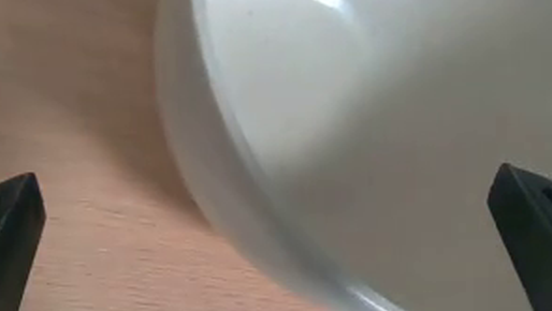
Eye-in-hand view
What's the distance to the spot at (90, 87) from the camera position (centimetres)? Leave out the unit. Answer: 15.2
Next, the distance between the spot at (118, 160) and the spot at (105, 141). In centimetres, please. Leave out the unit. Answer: 0.6
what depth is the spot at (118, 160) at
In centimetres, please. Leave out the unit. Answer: 15.3
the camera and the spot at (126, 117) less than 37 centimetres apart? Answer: Yes
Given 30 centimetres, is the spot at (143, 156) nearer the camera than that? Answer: Yes
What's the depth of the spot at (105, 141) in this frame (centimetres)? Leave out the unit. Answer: 15.2
